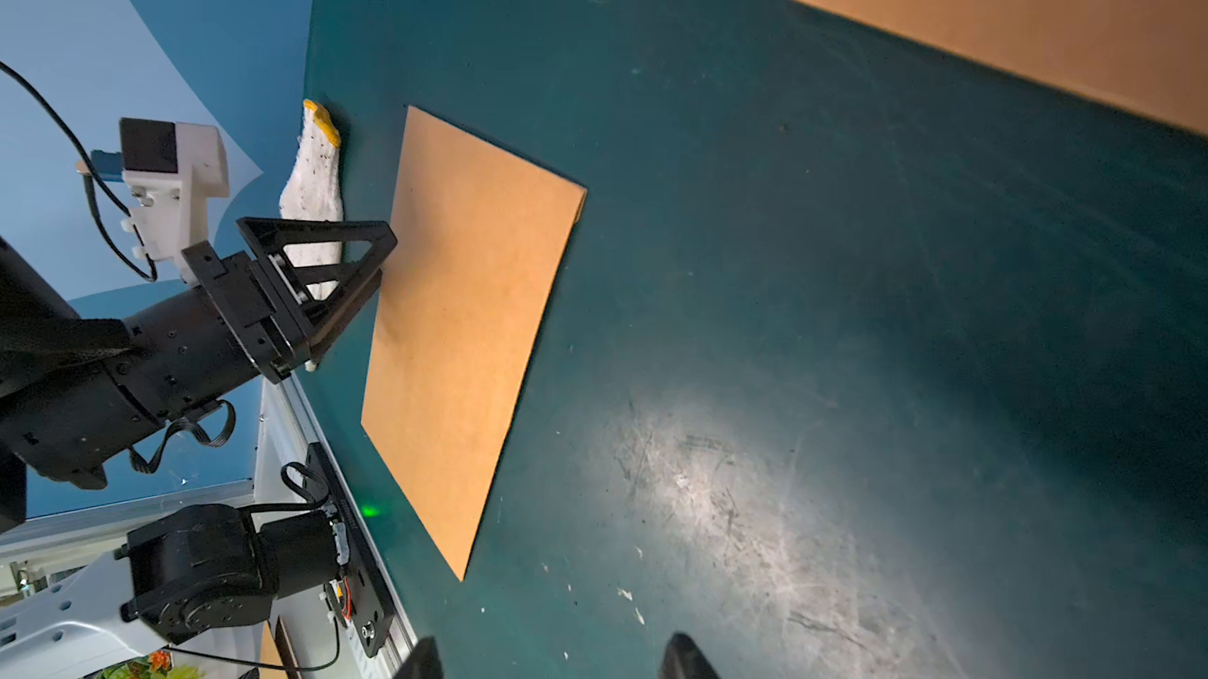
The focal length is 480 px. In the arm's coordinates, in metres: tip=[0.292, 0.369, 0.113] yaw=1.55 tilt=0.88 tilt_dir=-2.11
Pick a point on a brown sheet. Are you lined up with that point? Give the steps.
Brown sheet: pixel (483, 214)
Going straight down, the gripper lands at: (763, 540)
Gap right in the image ≈ -0.156 m
Gap up in the image ≈ 0.133 m
Image right, in the arm's axes = (cos(yaw), sin(yaw)) = (cos(1.55), sin(1.55)) = (0.021, 1.000)
Image up, in the arm's axes = (-sin(yaw), cos(yaw)) = (-1.000, 0.021)
Move = gap right × image right + gap up × image up = -0.156 × (0.021, 1.000) + 0.133 × (-1.000, 0.021) = (-0.136, -0.153) m
New position = tip + move = (0.292, 0.369) + (-0.136, -0.153) = (0.156, 0.216) m
Length of the move = √((-0.136)² + (-0.153)²) = 0.205 m
Lined up (within 0.02 m)? 0.205 ≥ 0.02, so no
